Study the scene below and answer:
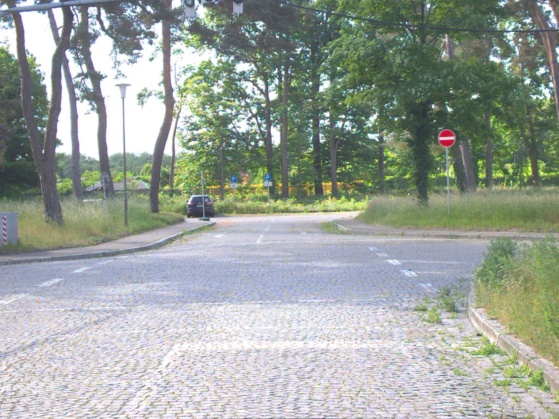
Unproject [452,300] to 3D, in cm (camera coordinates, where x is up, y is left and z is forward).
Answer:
(-118, -225, 1550)

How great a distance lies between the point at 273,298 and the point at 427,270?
5218 millimetres

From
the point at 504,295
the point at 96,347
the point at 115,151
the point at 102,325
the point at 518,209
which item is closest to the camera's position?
the point at 96,347

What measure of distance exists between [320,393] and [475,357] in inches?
110

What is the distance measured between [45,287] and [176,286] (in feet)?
7.55

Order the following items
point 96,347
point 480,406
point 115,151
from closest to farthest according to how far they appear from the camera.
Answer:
point 480,406 → point 96,347 → point 115,151

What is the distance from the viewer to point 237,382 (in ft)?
30.9

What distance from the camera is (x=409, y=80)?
1768 inches

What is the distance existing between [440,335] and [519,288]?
117 cm

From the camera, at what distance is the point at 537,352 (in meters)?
10.4

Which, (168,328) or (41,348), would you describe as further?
(168,328)

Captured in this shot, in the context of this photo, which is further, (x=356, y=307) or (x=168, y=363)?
(x=356, y=307)

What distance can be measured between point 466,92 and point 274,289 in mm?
31688

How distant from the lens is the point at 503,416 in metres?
8.26

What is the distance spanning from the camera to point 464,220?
39727mm

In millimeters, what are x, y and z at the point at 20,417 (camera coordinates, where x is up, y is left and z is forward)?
(-1410, 1764, 8189)

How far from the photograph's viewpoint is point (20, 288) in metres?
19.7

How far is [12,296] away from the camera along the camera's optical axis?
18.4m

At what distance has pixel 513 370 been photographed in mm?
10289

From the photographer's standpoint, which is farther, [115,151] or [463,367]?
[115,151]

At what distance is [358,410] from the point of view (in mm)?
8240

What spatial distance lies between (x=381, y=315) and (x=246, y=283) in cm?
526

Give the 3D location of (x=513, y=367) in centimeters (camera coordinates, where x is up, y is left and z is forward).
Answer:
(-137, -203, 1036)
